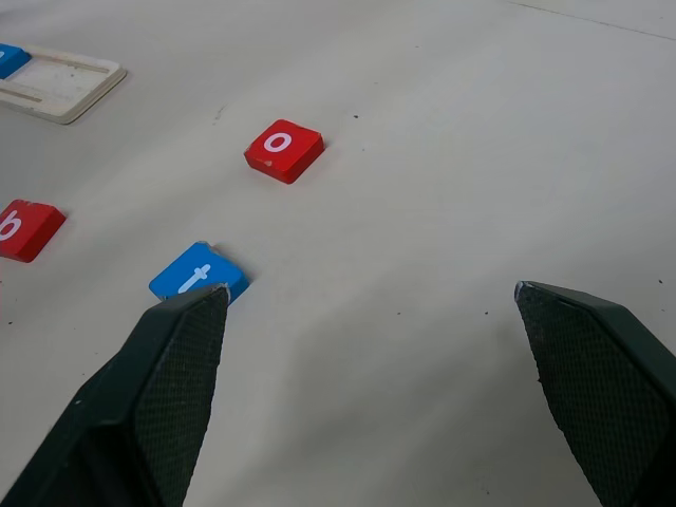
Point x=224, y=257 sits 7 in from the camera.
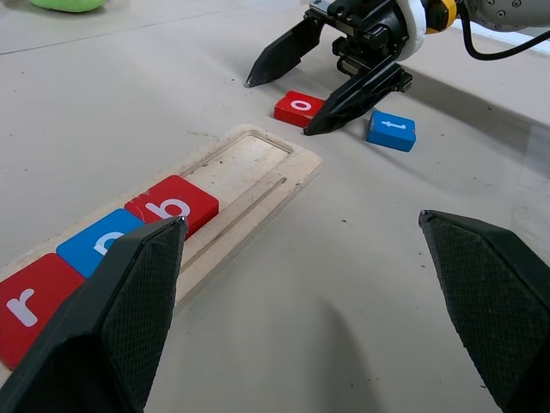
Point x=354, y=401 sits 4 in from the camera.
